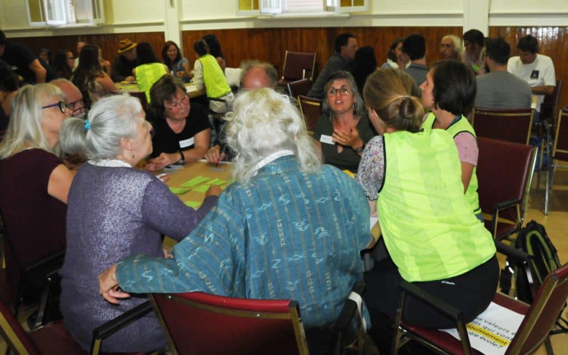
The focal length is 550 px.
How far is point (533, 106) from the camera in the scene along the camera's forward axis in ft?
15.7

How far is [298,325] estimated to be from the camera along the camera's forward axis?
135cm

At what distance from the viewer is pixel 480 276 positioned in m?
1.96

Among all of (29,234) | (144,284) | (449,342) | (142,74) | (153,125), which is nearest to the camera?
(144,284)

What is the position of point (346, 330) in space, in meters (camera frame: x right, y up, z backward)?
(0.18, -0.44, -1.61)

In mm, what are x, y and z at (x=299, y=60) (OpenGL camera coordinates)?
(227, 1736, -8258)

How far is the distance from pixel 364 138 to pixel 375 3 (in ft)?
16.4

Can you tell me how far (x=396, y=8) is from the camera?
7512 millimetres

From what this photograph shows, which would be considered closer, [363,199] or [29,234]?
[363,199]

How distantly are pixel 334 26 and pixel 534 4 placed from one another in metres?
2.73

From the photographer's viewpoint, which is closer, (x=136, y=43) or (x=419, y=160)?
(x=419, y=160)

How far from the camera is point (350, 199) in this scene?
1701mm

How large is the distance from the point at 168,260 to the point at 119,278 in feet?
0.50

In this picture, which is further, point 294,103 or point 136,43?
point 136,43

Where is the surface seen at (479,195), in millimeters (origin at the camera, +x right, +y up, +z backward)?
(1016, -92, -2879)

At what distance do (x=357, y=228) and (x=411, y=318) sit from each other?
18.1 inches

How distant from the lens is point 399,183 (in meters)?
1.92

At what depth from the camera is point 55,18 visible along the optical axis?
1038cm

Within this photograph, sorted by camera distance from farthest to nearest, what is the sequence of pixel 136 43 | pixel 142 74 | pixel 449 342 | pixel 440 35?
1. pixel 136 43
2. pixel 440 35
3. pixel 142 74
4. pixel 449 342

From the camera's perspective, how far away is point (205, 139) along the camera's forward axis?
351 centimetres

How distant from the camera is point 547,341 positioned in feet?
6.68

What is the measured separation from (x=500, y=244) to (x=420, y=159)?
1.77 feet

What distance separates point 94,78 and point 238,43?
3.84 metres
